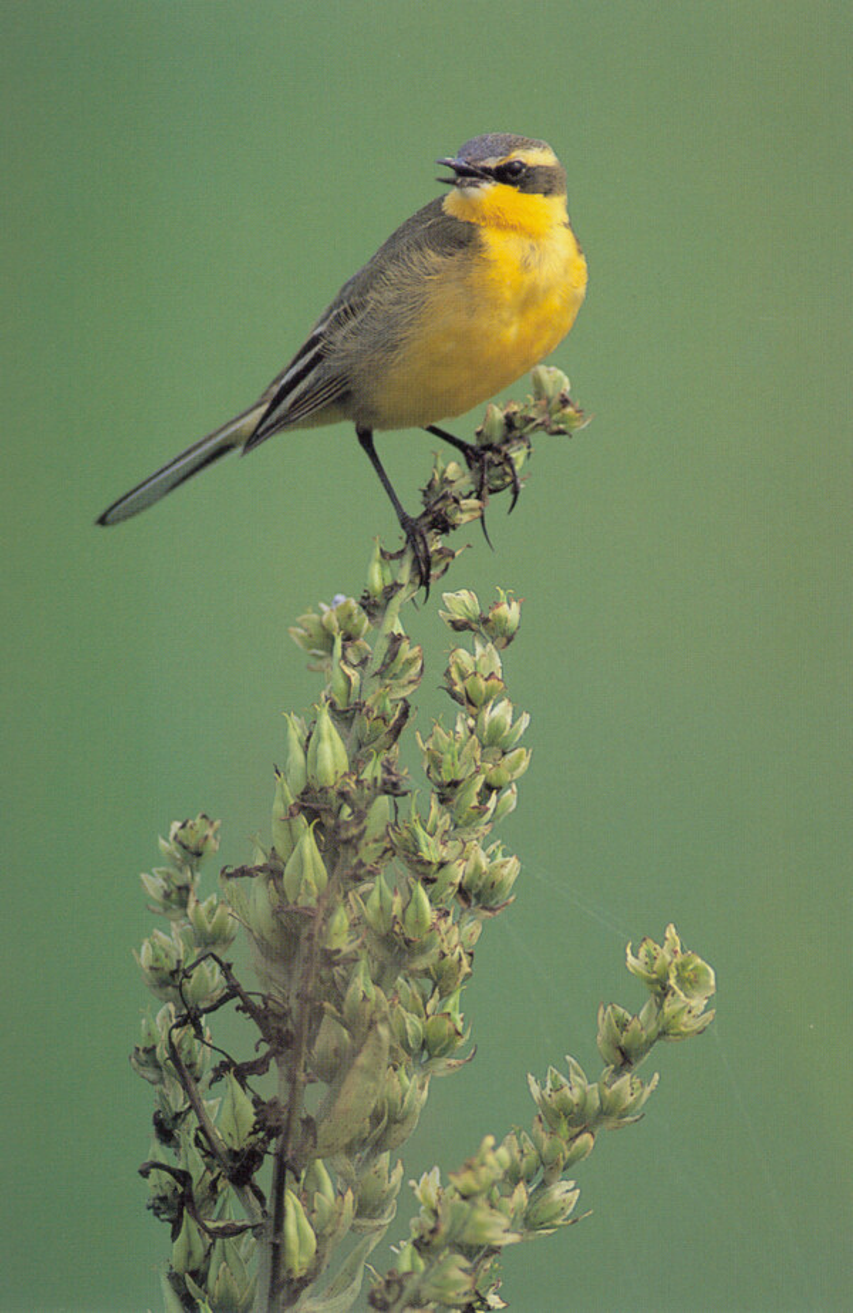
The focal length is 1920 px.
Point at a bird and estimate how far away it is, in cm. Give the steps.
Location: (425, 320)
Edges: (97, 521), (562, 197)
Span in pixels = sqrt((562 - 97)**2 + (521 - 197)**2) = 567 px
Physical span ~ 13.7 cm
Depth = focal length * physical span / span in pixels = 1920 * 13.7 / 567 = 46.4 cm
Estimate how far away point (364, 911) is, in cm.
34.1
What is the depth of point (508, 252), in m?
0.46
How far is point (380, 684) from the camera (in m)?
0.34
